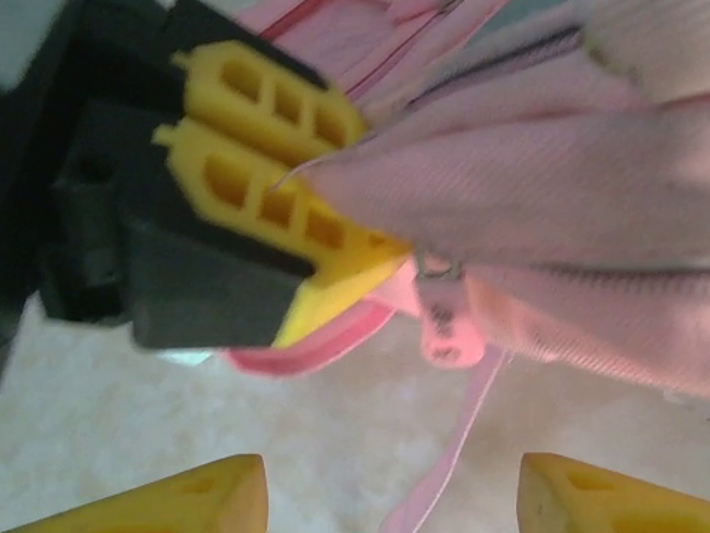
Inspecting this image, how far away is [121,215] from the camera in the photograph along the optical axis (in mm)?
103

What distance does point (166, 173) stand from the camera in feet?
0.356

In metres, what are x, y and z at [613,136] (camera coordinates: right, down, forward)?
(0.030, -0.015, 0.065)

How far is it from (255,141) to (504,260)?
2.60 inches

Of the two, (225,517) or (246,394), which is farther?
(246,394)

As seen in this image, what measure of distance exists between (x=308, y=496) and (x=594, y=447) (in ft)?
0.423

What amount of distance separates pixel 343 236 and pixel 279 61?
0.047m

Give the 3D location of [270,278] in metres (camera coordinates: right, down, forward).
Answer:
(-0.016, 0.002, 0.114)

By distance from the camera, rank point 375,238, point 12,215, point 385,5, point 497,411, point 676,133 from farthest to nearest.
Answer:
point 385,5, point 497,411, point 375,238, point 12,215, point 676,133

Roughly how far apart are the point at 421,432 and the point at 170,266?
0.175 meters

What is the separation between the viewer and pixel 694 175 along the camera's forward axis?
6.0cm

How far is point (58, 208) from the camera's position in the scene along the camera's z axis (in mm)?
103

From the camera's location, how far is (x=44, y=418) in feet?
1.216

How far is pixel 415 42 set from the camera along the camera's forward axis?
259mm

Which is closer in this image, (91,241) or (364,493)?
(91,241)

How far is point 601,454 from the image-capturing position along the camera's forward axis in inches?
8.65

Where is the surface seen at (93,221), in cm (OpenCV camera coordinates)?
(-4.6, -0.8, 10.6)

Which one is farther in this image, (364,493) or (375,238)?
(364,493)

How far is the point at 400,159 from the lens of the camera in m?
0.098

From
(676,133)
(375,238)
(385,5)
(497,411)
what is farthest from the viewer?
(385,5)

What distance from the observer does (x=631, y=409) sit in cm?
22.0

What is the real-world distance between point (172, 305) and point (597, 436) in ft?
0.576

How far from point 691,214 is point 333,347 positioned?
0.474ft
